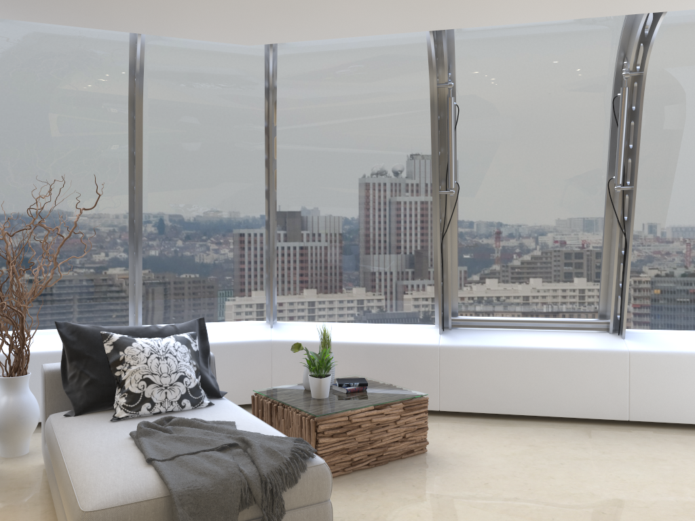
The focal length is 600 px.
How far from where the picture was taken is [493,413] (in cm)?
516

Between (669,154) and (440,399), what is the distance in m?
2.79

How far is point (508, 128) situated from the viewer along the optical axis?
16.8 ft

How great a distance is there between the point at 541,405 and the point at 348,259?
2.15 meters

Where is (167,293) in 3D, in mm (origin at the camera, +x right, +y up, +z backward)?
(-1702, -311, -5684)

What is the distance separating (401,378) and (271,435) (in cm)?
230

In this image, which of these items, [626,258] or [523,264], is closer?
[626,258]

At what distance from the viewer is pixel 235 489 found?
8.67 feet

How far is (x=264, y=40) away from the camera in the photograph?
4129 millimetres

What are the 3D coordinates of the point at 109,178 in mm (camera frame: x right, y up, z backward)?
(-2057, 707, -5205)

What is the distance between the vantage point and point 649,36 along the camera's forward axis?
170 inches

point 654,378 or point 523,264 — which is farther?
point 523,264

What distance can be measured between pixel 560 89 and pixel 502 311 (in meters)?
2.01

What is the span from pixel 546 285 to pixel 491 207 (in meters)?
0.88

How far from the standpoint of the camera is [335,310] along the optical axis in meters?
5.94

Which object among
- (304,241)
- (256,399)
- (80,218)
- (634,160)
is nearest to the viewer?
(256,399)

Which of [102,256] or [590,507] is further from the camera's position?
[102,256]

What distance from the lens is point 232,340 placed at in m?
5.48

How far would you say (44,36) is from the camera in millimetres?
4562

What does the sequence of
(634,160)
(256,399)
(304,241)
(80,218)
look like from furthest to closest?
(304,241) → (80,218) → (634,160) → (256,399)

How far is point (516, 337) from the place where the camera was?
208 inches

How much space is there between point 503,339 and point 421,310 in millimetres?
857

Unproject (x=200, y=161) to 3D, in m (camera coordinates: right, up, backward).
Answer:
(-1.32, 0.89, -5.42)
